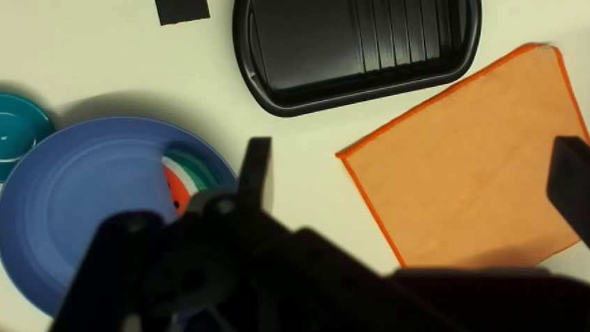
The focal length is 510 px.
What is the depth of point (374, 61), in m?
0.556
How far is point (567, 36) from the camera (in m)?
0.585
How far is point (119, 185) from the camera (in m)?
0.549
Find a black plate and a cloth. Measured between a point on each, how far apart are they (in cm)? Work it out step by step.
Black plate: pixel (357, 24), depth ≈ 54.3 cm
Cloth: pixel (467, 174), depth ≈ 61.2 cm
Difference across the image ≈ 21.8 cm
Depth difference = 61.2 − 54.3 = 6.9 cm
Straight-line distance = √(difference across the image² + depth difference²) = √(21.8² + 6.9²) = 22.9 cm
